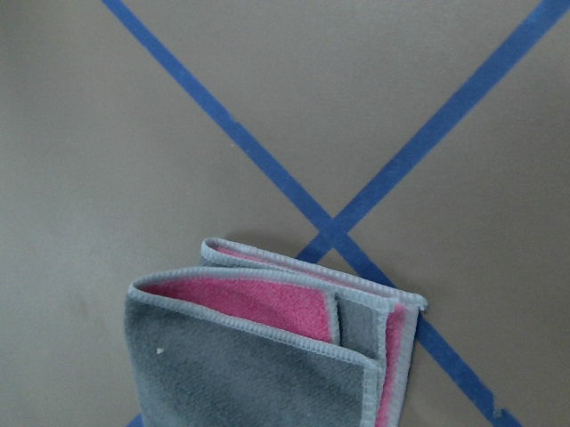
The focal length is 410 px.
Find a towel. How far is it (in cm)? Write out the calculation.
Location: (256, 337)
Endpoints: (126, 332), (414, 332)
Apparent size = 414 - 126 = 288 px
Physical size ≈ 13.9 cm
Depth = focal length · physical size / apparent size = 410 · 13.9 / 288 = 19.8 cm
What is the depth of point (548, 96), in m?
0.165
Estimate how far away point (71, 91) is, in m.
0.288
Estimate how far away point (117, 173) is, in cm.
27.2
